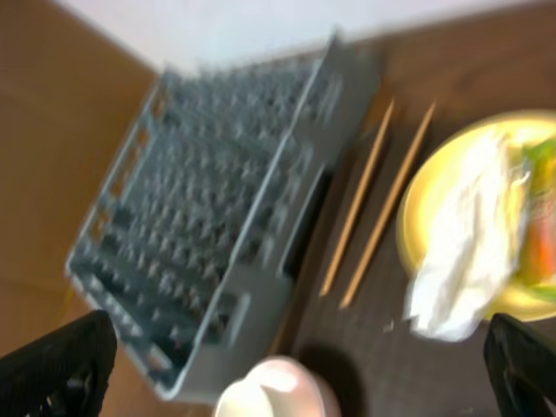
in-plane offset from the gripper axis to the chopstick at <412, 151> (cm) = right 12.7, down 4.5
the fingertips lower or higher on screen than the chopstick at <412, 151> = lower
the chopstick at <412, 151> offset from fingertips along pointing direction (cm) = 33.2
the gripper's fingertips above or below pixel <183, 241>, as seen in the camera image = below
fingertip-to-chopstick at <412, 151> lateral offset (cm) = right 12.7
